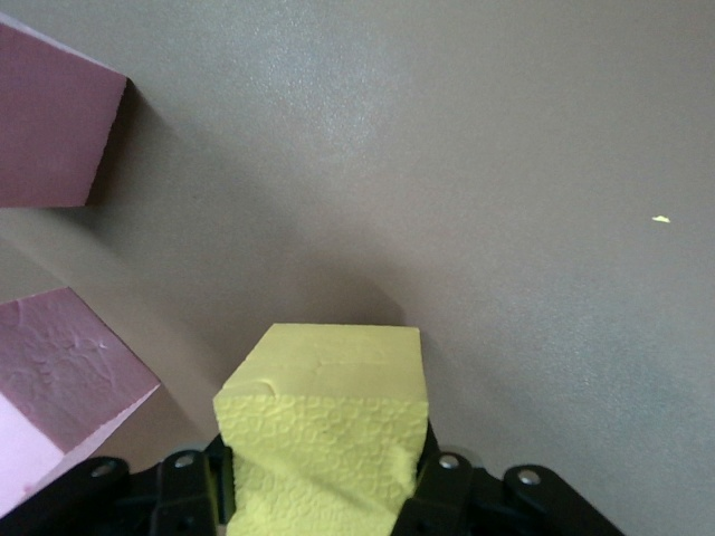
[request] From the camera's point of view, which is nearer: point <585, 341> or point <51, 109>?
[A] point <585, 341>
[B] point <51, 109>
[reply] B
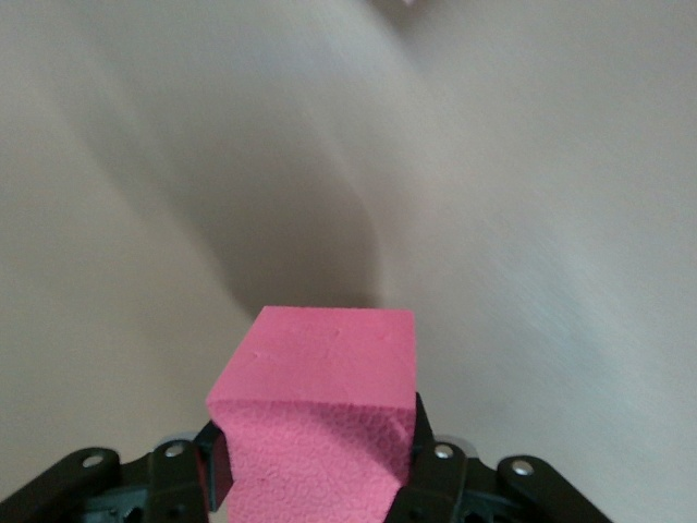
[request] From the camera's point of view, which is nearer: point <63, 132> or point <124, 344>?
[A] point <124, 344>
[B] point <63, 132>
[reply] B
